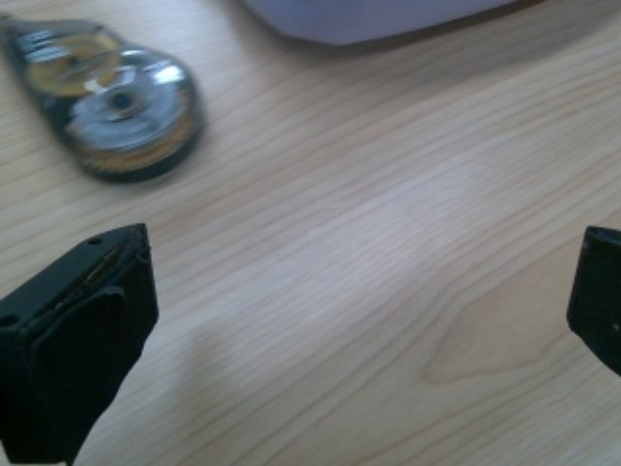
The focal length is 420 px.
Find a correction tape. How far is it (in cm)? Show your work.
Location: (113, 92)
Opposite edges: (42, 112), (143, 46)
Size in pixels = √((143 − 42)² + (112 − 46)²) = 121 px
Real size ≈ 4.1 cm
Depth = focal length × real size ÷ size in pixels = 420 × 4.1 ÷ 121 = 14.2 cm
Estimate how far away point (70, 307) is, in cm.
6.2
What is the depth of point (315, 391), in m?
0.113
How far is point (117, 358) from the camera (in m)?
0.072
